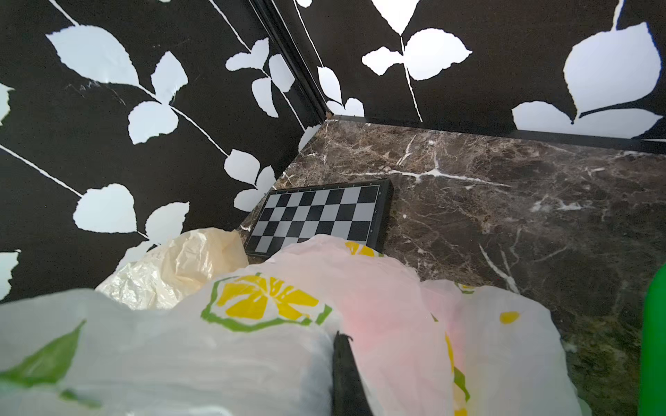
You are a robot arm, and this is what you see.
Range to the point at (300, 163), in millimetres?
580
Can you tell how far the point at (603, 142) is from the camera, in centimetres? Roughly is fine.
29
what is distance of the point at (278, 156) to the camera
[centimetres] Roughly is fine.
64
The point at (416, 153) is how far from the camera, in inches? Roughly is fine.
16
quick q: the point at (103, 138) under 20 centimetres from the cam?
Nope
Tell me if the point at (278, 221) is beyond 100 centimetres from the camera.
Nope
